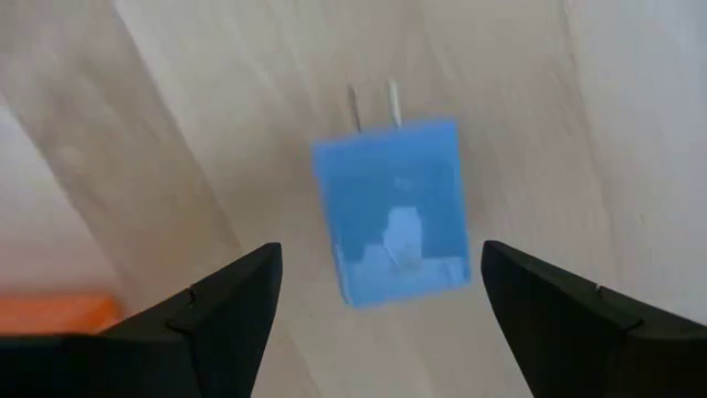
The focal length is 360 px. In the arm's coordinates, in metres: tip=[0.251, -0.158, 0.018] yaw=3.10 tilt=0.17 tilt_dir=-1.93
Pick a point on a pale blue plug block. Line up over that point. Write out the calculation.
Pale blue plug block: pixel (397, 210)
Where the gripper would land: (382, 247)
Error right in the picture ≈ 0.004 m
Error up in the picture ≈ 0.012 m
Picture right, in the arm's axes = (cos(yaw), sin(yaw)) = (cos(3.10), sin(3.10)) = (-0.999, 0.042)
Picture up, in the arm's axes = (-sin(yaw), cos(yaw)) = (-0.042, -0.999)
Move = error right × picture right + error up × picture up = 0.004 × (-0.999, 0.042) + 0.012 × (-0.042, -0.999) = (-0.005, -0.012) m
Goal = tip + move = (0.251, -0.158) + (-0.005, -0.012) = (0.246, -0.170) m
Length of the move = √((-0.005)² + (-0.012)²) = 0.013 m
Lined up already (within 0.02 m)? 0.013 < 0.02, so yes
